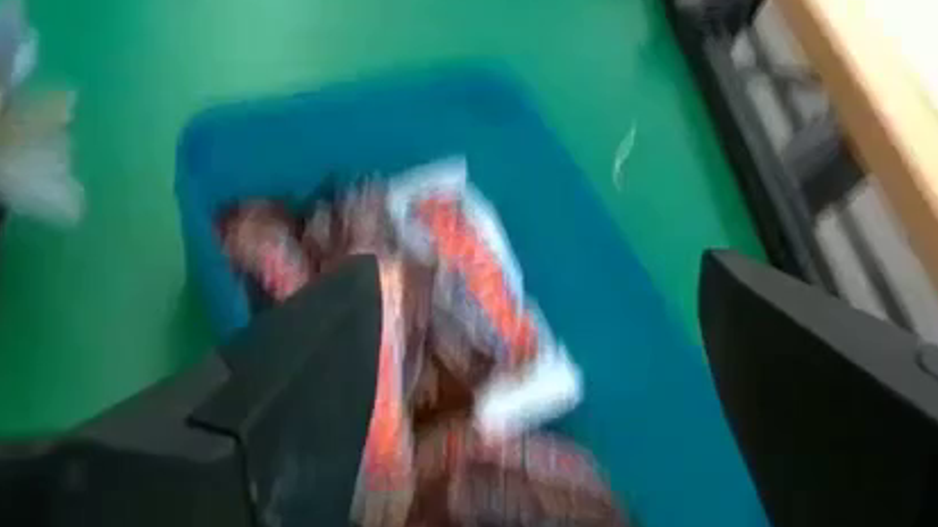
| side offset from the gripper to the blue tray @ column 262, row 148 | Left 0.08 m. |
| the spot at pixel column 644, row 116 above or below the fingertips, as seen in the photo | Above. |
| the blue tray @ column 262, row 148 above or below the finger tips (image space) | Above. |
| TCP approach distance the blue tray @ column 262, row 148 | 0.14 m. |
